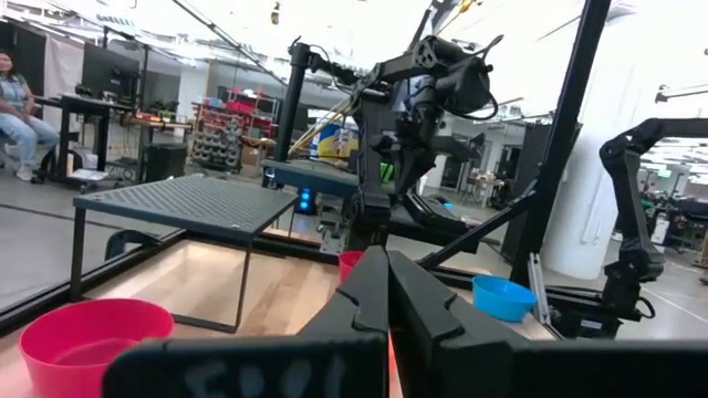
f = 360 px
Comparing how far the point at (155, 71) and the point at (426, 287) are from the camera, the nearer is the point at (426, 287).
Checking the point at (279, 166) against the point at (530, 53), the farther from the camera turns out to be the point at (530, 53).
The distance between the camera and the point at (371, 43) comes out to 14.3 feet.
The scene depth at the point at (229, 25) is 15.1 feet.
